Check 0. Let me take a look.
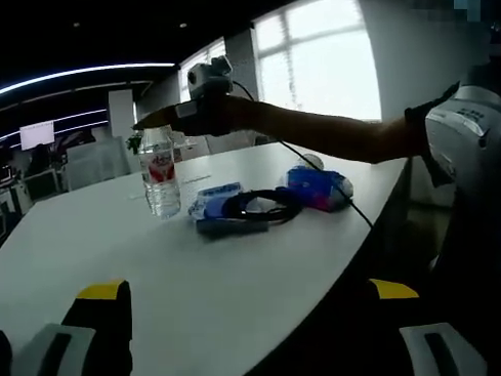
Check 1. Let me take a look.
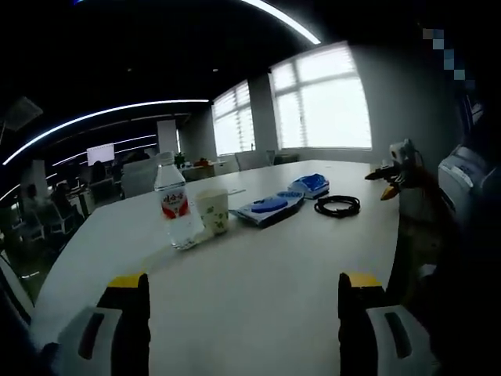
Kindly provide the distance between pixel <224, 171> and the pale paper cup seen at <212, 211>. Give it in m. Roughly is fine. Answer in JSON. {"result_m": 3.4}
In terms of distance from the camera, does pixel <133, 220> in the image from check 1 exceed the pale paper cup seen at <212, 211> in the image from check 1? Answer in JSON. {"result": true}
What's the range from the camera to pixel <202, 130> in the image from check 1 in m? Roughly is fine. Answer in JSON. {"result_m": 5.3}
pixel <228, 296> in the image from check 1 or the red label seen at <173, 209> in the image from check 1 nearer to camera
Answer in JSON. {"result": "pixel <228, 296> in the image from check 1"}
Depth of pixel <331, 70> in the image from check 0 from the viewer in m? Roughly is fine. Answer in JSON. {"result_m": 2.2}
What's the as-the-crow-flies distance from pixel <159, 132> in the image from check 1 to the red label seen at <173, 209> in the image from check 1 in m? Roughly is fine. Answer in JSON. {"result_m": 6.1}
